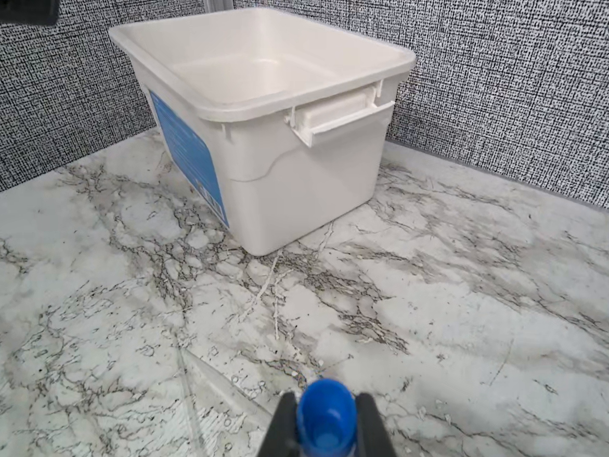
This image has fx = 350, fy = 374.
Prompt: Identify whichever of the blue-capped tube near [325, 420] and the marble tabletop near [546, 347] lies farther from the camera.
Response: The marble tabletop

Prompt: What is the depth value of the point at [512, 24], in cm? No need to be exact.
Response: Roughly 43 centimetres

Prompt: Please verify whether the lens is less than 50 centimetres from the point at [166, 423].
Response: Yes

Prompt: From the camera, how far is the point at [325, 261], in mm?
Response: Roughly 382 millimetres

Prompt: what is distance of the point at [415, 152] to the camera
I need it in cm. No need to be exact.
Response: Roughly 55 centimetres

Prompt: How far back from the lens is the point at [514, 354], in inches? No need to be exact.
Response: Roughly 12 inches

